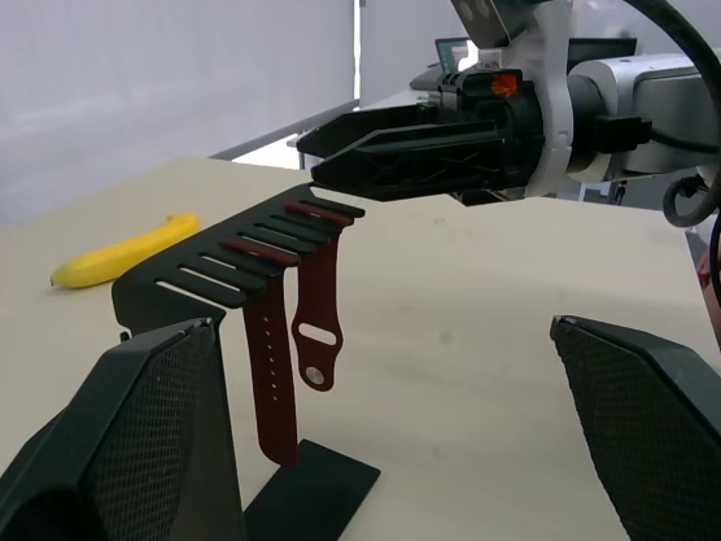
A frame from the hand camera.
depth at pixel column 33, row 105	80.7cm
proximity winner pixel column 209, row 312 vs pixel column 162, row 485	pixel column 162, row 485
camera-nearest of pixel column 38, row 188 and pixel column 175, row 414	pixel column 175, row 414
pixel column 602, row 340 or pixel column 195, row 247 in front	pixel column 602, row 340
